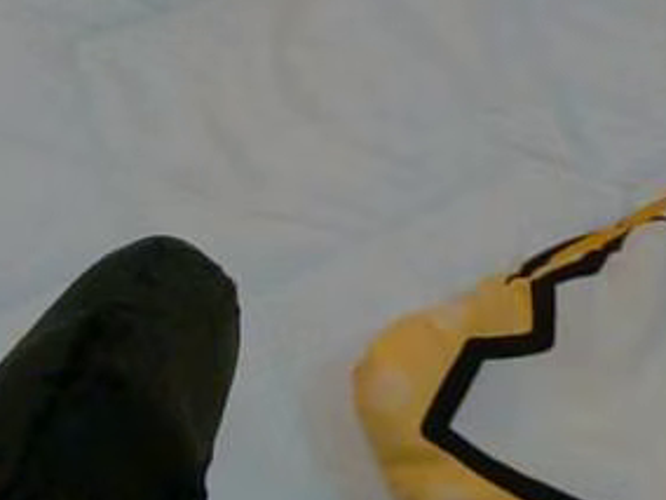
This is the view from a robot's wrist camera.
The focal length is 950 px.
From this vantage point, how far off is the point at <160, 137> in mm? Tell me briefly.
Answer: Approximately 306 millimeters.
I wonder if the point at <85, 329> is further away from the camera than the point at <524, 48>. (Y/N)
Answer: N
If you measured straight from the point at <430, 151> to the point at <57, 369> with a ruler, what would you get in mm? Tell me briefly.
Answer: roughly 224 millimeters
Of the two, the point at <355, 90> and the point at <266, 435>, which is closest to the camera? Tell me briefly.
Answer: Looks like the point at <266, 435>.
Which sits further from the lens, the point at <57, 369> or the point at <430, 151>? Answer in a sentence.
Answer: It's the point at <430, 151>.
